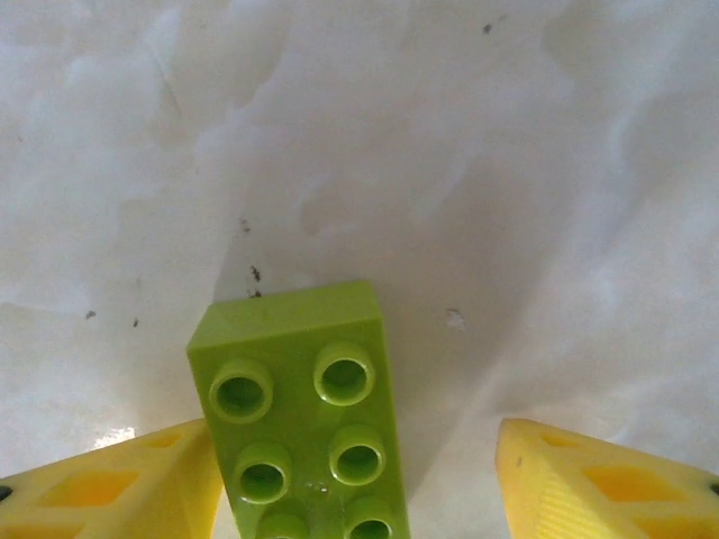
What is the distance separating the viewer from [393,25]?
7.6 centimetres

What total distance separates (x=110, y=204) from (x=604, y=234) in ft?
0.319

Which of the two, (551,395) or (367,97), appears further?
(551,395)

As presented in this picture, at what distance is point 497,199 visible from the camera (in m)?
0.087

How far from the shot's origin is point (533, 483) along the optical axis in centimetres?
7.6

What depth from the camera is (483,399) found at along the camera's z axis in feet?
0.330

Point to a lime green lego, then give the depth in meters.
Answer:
[298,404], 0.074 meters

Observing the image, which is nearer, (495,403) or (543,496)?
(543,496)

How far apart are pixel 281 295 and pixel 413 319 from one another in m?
0.028

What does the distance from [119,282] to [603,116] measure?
0.098 metres

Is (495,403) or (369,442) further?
(495,403)

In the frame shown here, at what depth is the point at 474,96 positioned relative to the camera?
0.081 metres

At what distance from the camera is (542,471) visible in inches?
2.86

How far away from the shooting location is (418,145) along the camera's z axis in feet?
0.270

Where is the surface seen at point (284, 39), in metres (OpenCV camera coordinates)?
(-0.013, -0.040, 0.074)

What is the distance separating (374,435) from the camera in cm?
7.7

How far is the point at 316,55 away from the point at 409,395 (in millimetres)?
71

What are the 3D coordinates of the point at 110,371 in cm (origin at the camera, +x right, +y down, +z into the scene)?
(-5.0, 1.9, 8.8)
